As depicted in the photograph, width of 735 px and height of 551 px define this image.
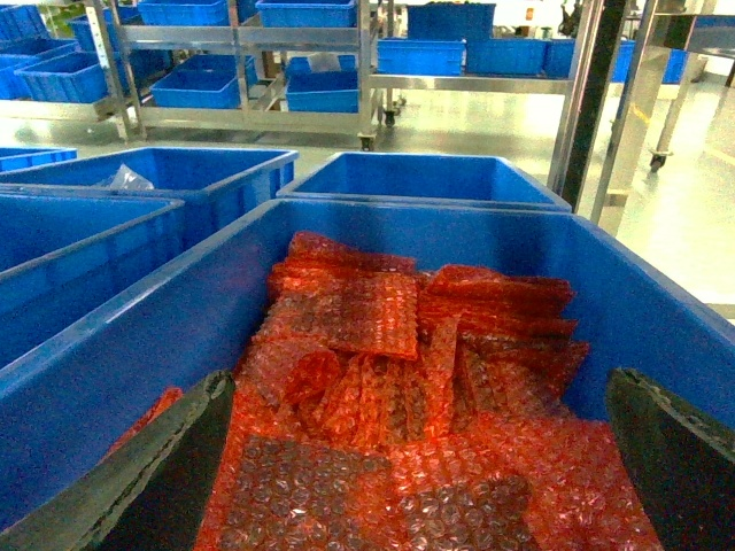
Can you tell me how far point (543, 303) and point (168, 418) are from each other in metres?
0.417

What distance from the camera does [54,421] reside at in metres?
0.209

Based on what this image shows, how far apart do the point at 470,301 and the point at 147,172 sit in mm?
864

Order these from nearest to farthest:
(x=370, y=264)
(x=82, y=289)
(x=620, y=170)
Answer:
1. (x=82, y=289)
2. (x=370, y=264)
3. (x=620, y=170)

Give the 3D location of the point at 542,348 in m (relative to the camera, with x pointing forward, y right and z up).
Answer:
(0.420, 0.153, -0.058)

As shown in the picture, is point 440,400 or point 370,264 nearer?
point 440,400

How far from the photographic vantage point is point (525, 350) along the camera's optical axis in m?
0.415

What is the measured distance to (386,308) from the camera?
0.420 m

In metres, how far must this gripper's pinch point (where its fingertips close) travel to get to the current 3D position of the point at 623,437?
0.044

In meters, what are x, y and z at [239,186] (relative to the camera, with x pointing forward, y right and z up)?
(0.681, -0.199, 0.144)

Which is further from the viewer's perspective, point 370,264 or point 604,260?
point 370,264

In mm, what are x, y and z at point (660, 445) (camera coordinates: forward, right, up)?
(84, 53, -30)

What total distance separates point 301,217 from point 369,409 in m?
0.291

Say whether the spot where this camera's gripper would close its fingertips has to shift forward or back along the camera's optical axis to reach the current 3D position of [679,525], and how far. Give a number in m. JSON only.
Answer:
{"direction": "back", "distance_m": 0.020}

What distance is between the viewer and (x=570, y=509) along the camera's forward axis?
22.3 centimetres

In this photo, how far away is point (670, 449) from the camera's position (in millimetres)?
82

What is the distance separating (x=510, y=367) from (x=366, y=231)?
232mm

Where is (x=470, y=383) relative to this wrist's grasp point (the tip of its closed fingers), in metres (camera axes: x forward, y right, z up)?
(0.268, 0.068, -0.057)

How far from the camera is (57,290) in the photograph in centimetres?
36.5

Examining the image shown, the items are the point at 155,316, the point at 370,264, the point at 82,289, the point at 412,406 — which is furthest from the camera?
the point at 370,264

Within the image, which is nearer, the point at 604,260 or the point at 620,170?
the point at 604,260

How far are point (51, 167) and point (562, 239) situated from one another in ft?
2.593

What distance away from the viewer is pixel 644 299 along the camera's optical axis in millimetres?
343

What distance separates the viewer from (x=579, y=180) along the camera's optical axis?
2.600 feet

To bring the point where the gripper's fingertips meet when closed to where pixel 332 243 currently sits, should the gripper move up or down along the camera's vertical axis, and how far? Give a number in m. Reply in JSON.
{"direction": "up", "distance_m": 0.067}

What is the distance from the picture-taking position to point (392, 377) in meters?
0.362

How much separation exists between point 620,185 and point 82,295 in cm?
78.2
